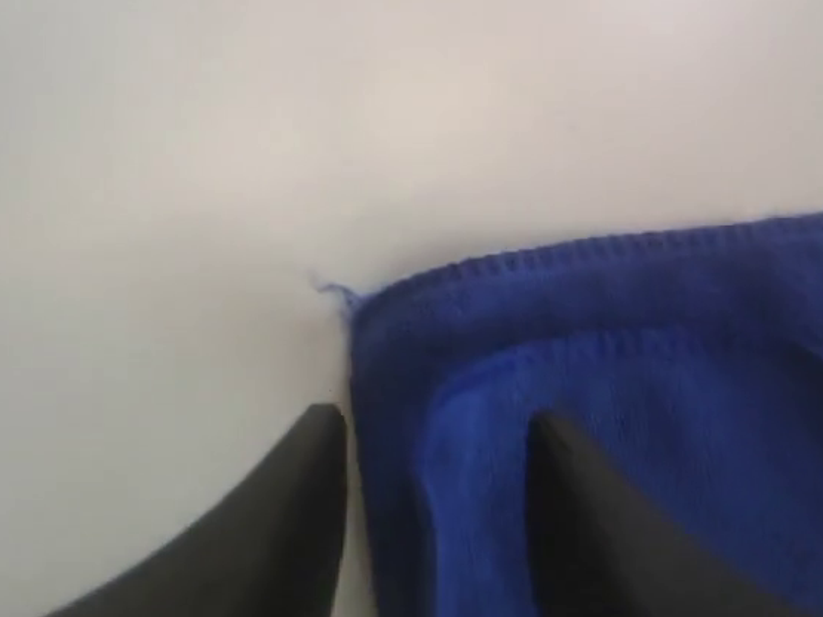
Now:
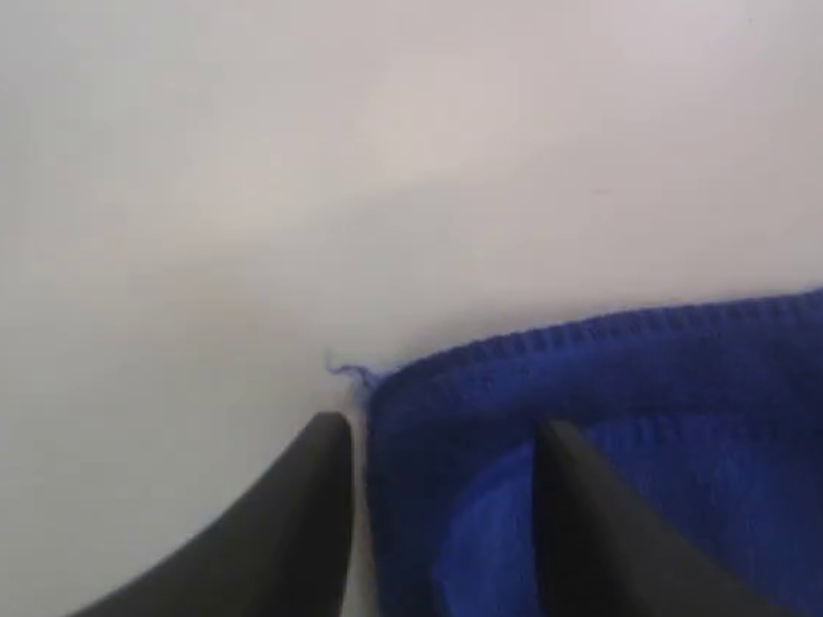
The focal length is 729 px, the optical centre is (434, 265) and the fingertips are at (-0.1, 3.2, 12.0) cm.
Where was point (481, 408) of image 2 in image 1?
[457, 321]
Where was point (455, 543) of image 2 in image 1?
[431, 439]
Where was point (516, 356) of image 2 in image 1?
[490, 277]
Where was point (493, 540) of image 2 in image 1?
[467, 439]
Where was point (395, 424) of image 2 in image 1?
[376, 338]
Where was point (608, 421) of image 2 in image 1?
[575, 335]
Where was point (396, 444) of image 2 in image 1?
[378, 355]
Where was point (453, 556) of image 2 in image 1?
[429, 450]
